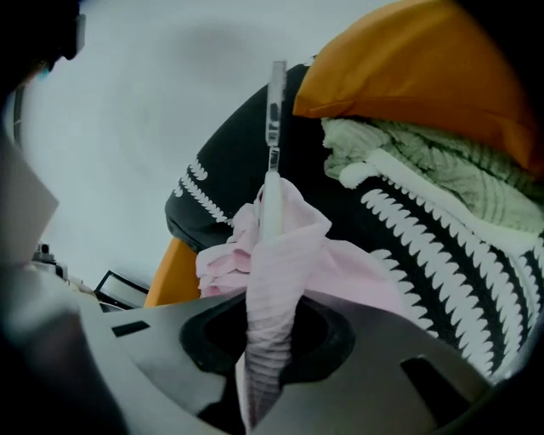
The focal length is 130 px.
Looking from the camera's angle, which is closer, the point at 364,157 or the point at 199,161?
the point at 364,157

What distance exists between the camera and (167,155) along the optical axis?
14.65 inches

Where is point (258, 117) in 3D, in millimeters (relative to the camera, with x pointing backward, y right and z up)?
(-289, -40, 272)

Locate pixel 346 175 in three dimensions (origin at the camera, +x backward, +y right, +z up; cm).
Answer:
(-22.3, 14.0, 8.6)

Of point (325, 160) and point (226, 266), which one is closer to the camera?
point (226, 266)

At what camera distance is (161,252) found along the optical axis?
29.05 inches

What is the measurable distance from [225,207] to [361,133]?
42.1 centimetres

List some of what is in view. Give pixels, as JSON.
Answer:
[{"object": "fabric", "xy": [272, 279]}]

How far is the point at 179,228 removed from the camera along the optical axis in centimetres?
48.4

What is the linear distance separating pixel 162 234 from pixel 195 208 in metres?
0.423

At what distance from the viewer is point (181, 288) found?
0.380 metres

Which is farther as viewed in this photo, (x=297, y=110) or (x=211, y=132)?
(x=211, y=132)

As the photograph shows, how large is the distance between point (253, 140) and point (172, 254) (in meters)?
0.515

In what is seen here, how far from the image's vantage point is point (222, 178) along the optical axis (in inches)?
15.03

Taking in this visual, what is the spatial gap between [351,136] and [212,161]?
0.370 meters

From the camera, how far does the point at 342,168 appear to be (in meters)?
0.230

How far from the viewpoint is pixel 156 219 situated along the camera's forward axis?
554mm

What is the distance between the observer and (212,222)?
46.2 cm
